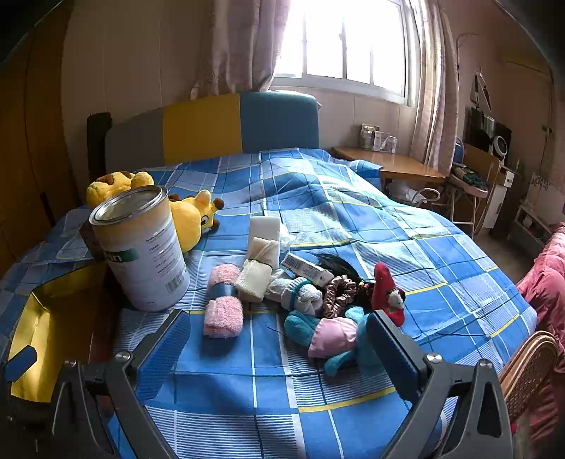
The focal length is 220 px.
Of the spot at pixel (319,157) and the pink dress located at (332,335), the camera is farther from the spot at pixel (319,157).
Of the white block located at (265,230) and the pink fluffy sock roll located at (222,307), the camera is farther from the white block.
Of the brown scrunchie located at (337,295) and the red sock doll located at (388,293), the camera is farther from the brown scrunchie.
Of the wooden desk located at (388,165) and the tall protein powder can located at (141,247), the camera is farther from the wooden desk.
Of the small carton located at (307,268) and the yellow plush located at (192,215), the camera is farther from the yellow plush.
Of the spot at pixel (332,206) and the spot at pixel (389,294), the camera is farther from the spot at pixel (332,206).
Of the spot at pixel (356,292) and the spot at pixel (167,357), the camera is farther from the spot at pixel (356,292).
In camera coordinates, the white sock ball located at (303,295) has a depth of 27.8 centimeters.
